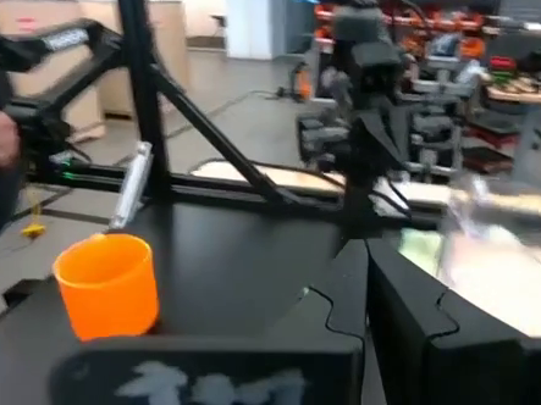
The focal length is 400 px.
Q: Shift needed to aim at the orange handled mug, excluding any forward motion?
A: Left by 25.8 cm, down by 18.0 cm
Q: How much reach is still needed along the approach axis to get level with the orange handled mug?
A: 27.4 cm
